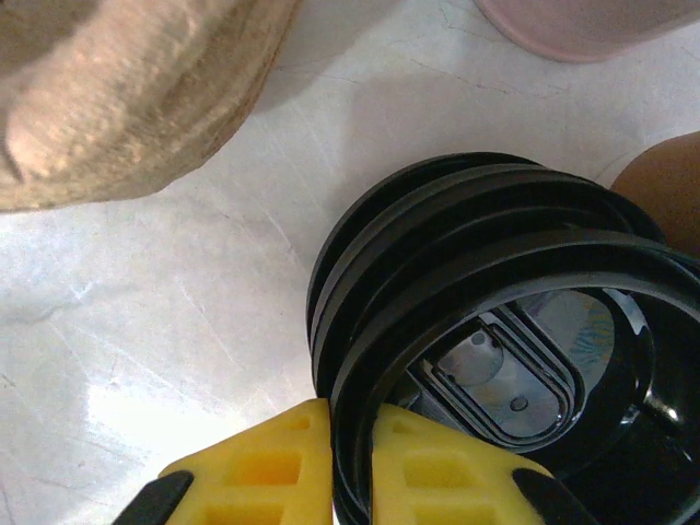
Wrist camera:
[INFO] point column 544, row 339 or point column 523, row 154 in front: point column 544, row 339
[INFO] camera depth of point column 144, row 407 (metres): 0.135
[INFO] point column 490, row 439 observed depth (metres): 0.100
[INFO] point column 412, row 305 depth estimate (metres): 0.071
